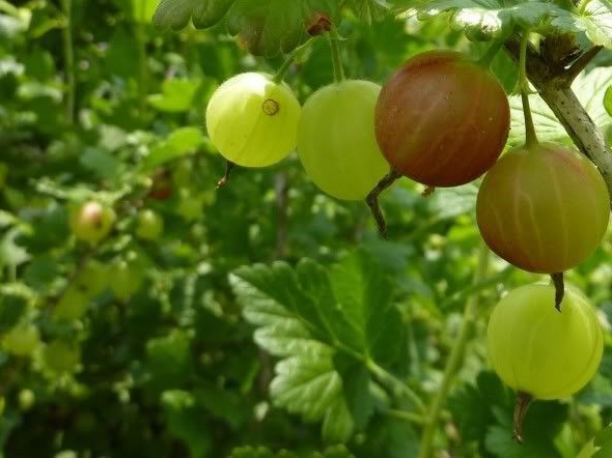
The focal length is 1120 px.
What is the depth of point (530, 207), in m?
0.136
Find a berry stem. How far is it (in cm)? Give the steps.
Position in the image: (525, 94)
Endpoints: (523, 33), (530, 146)
Size in the image = sqrt((530 - 523)^2 + (146 - 33)^2) = 113 px
Physical size ≈ 1.5 cm
Depth = focal length * physical size / size in the image = 1120 * 1.5 / 113 = 14.9 cm
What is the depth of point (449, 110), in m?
0.135
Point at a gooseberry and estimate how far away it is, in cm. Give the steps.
Position in the image: (442, 119)
Endpoints: (426, 184), (459, 53)
Size in the image = sqrt((459 - 426)^2 + (184 - 53)^2) = 135 px
Physical size ≈ 1.7 cm
Depth = focal length * physical size / size in the image = 1120 * 1.7 / 135 = 14.1 cm
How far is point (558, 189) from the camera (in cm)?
13.8
